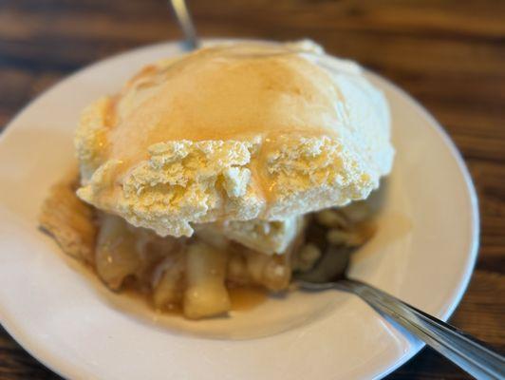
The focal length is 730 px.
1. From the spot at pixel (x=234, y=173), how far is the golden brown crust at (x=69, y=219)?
~9.0 cm.
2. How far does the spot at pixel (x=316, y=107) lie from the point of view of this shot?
~29.1 cm.
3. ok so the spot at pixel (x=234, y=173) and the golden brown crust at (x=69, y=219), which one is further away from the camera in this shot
The golden brown crust at (x=69, y=219).
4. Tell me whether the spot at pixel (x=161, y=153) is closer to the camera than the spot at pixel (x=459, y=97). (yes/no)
Yes.
